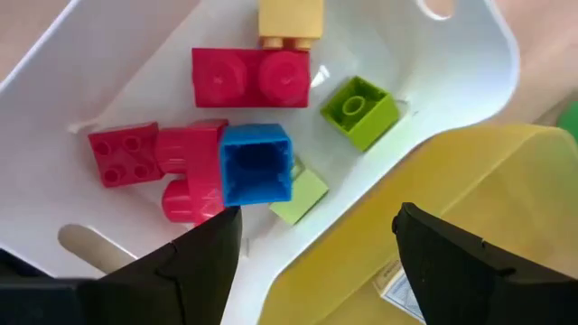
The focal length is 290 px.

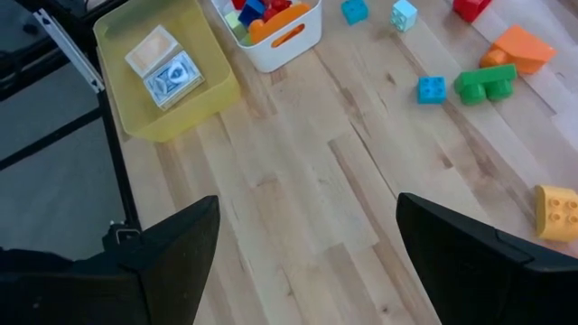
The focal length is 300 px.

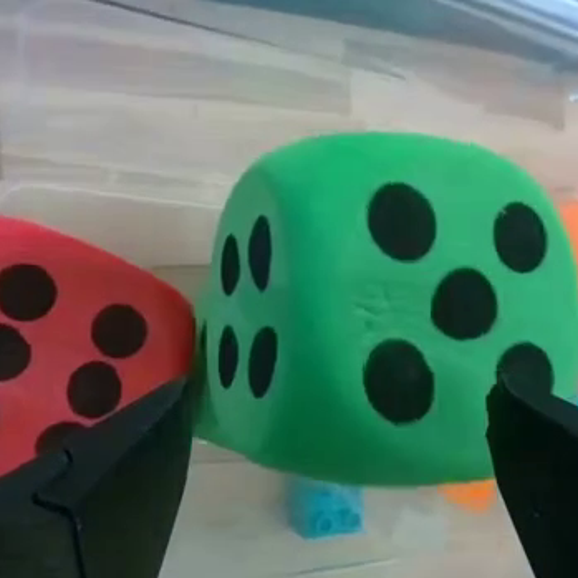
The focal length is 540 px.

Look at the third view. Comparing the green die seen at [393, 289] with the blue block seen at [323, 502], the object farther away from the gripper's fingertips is the blue block.
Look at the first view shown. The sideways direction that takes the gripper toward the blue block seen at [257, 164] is left.
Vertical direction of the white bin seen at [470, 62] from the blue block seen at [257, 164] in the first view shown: up
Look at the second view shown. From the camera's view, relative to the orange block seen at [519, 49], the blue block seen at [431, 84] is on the left.
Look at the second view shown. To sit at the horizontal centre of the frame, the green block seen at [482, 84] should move left.
